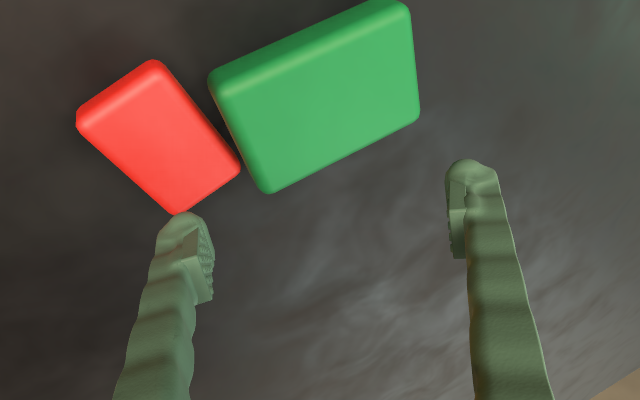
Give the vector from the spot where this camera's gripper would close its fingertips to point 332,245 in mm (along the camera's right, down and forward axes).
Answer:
(6, 24, 99)

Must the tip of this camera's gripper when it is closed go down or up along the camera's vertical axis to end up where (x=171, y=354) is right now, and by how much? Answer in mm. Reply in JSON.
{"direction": "down", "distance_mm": 31}

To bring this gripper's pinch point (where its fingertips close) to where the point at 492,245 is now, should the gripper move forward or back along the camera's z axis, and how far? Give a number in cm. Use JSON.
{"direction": "back", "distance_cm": 6.4}

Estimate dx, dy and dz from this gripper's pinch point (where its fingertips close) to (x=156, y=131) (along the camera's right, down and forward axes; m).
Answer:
(-0.066, -0.032, -0.010)

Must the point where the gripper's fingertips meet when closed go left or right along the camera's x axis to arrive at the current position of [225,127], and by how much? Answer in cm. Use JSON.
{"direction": "left", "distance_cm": 4.6}

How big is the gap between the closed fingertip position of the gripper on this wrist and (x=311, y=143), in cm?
3.5

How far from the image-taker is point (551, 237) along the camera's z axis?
396 mm

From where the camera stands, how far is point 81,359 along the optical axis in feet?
0.778

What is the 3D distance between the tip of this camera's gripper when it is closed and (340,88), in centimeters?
5.4

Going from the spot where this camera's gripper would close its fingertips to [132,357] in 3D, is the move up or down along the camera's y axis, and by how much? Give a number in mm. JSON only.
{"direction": "down", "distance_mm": 31}

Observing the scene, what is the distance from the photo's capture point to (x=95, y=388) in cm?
25.5

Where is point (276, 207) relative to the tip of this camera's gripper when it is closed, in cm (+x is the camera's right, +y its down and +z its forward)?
(-2.7, -0.1, 6.1)

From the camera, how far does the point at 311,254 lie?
26.8cm

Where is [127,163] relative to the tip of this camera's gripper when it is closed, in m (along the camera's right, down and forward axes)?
(-0.079, -0.020, -0.008)

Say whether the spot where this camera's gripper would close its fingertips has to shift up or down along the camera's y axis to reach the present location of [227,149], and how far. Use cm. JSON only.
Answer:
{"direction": "up", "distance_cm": 2.7}

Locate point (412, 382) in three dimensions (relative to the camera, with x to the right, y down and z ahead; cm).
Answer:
(10.0, 19.7, 45.1)

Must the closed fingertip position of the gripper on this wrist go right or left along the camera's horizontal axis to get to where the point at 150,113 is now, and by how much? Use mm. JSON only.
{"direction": "left", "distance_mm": 67}

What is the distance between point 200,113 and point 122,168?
38 mm

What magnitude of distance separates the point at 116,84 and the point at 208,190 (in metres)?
0.057

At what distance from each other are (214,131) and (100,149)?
0.044 m
